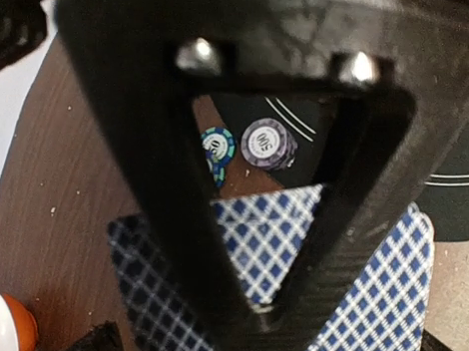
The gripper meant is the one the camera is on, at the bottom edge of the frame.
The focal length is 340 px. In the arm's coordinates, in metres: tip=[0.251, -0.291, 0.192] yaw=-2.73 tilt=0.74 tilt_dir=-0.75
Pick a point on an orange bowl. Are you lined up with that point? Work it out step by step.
Orange bowl: pixel (9, 335)
Where the gripper would land if lowered vertically: (258, 347)
Offset right in the image: about -0.391 m
Offset up in the image: about -0.097 m (as if seen from straight overhead; perspective puts the point's pixel above the landing spot)
Image right, in the arm's axes = (cos(yaw), sin(yaw)) = (cos(-2.73), sin(-2.73)) = (-0.916, -0.400)
Image up, in the arm's axes = (-sin(yaw), cos(yaw)) = (0.400, -0.916)
Move = offset right * image right + offset up * image up = -0.391 * (-0.916, -0.400) + (-0.097) * (0.400, -0.916) = (0.319, 0.245) m
New position = tip + move = (0.251, -0.291) + (0.319, 0.245) = (0.570, -0.046) m
Length of the move = sqrt(0.319^2 + 0.245^2) = 0.402 m
Lined up (within 0.02 m)? 0.402 >= 0.02, so no
